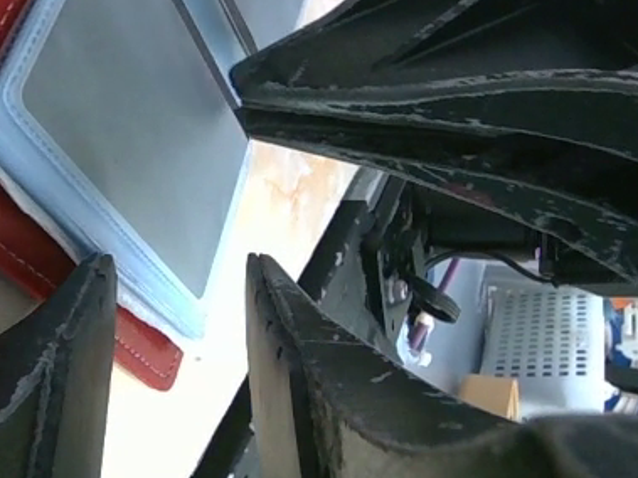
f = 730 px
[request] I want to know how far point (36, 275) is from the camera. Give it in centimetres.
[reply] 13.1 cm
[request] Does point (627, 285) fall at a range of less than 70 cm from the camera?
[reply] yes
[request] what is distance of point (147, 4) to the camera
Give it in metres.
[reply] 0.147 m
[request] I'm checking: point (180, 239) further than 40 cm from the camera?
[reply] no
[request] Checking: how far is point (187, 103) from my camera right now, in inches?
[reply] 6.6 in
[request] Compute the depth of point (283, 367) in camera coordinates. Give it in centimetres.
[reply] 9.4 cm
